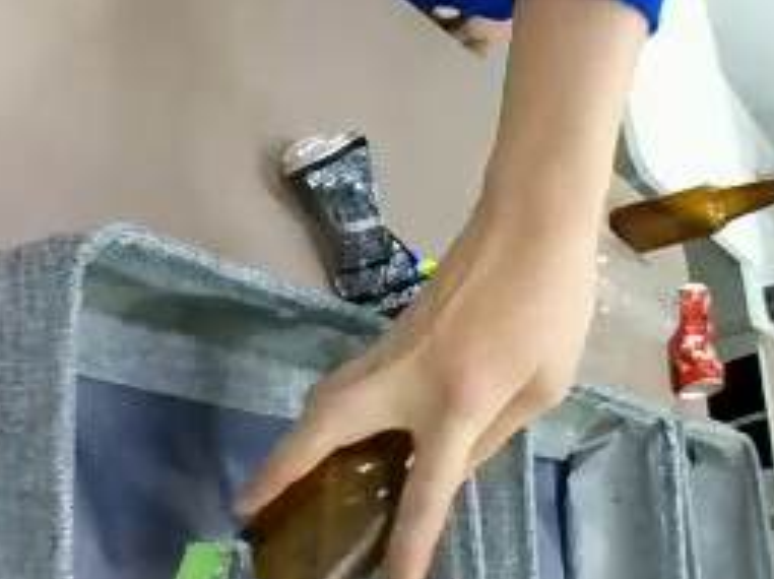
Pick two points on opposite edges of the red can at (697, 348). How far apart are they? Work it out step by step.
Physical span ≈ 12.6 cm
Edge pixels: (697, 284), (697, 397)
Span in pixels = 397 - 284 = 113 px
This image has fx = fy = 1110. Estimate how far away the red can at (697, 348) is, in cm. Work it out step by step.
Distance = focal length × physical span / span in pixels = 1110 × 12.6 / 113 = 123.8 cm
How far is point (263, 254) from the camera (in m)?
0.614
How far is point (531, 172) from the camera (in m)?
0.426
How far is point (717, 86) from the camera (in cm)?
178.9
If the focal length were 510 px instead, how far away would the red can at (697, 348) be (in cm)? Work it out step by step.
Distance = focal length × physical span / span in pixels = 510 × 12.6 / 113 = 56.9 cm
